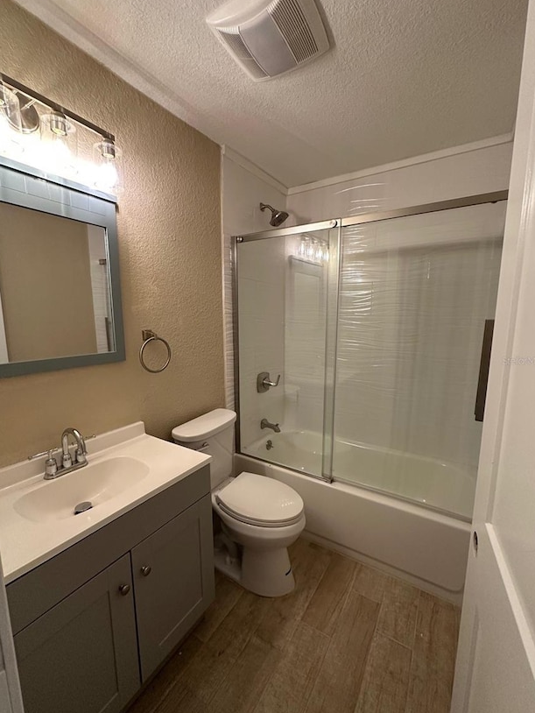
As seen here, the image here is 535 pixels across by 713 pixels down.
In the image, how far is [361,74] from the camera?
1.31 metres

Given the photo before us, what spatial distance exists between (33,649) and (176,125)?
81.0 inches

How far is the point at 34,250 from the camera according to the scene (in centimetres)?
111

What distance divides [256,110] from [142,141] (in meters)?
0.58

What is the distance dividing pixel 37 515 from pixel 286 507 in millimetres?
1015

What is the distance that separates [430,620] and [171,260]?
6.96ft

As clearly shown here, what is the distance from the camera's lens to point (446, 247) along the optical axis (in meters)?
1.91

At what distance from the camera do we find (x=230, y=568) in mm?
1653

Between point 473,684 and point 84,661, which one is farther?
point 84,661

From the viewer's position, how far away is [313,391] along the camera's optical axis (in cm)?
230

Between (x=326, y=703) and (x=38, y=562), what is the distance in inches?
45.0

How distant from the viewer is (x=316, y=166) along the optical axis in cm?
209

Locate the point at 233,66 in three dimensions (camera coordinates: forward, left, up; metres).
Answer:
(1.26, 0.14, 1.18)

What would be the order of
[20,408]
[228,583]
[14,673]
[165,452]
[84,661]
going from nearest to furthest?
[14,673], [84,661], [20,408], [165,452], [228,583]

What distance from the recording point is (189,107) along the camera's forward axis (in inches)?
59.4

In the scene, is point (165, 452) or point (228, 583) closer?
point (165, 452)

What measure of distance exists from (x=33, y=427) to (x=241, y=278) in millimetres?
1382

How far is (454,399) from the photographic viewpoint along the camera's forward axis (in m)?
2.01

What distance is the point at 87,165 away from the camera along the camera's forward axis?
1213 millimetres

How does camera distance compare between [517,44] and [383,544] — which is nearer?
[517,44]

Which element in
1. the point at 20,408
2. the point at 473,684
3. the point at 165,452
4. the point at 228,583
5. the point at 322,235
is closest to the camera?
the point at 473,684

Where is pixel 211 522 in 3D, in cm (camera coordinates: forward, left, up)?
(131, 24, -72)

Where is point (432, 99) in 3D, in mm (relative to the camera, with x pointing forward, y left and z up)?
(1446, -766, 1195)
